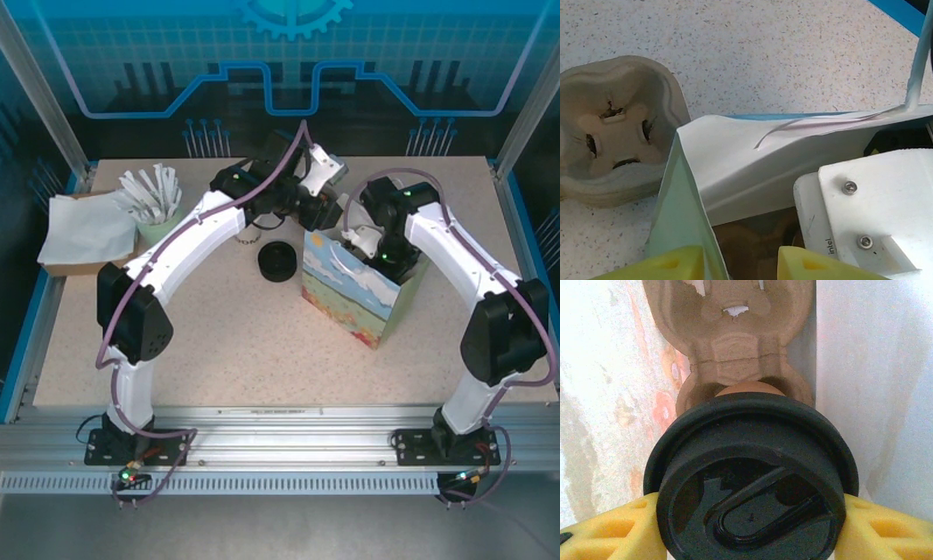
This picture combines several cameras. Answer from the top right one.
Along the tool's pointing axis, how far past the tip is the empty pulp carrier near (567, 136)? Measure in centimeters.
15.2cm
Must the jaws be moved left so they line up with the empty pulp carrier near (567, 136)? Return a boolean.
true
